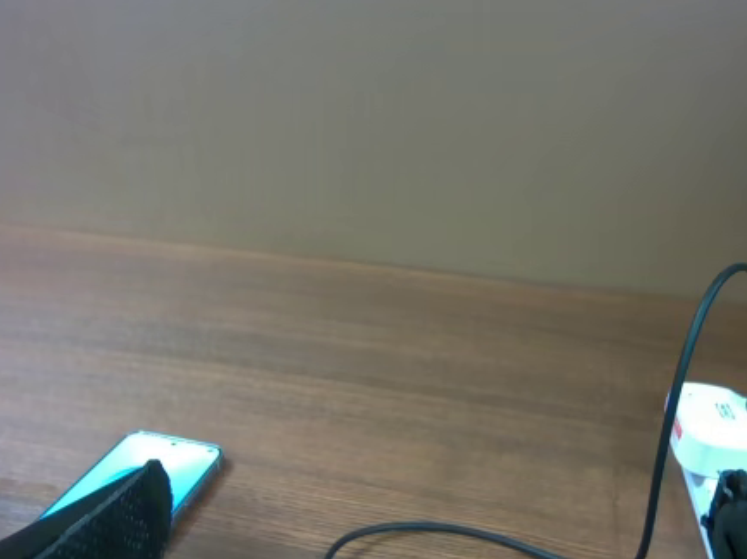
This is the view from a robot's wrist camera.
Would the phone remain out ahead of the end effector after it moves 10 in forward? no
From fingertips to the white plug adapter, what's the distance? Round it. Tell me briefly. The Euclidean distance from the gripper fingertips to the white plug adapter is 11 in.
Operator check: the phone left or right of TCP? Tell me briefly. The phone is positioned to the gripper's left.
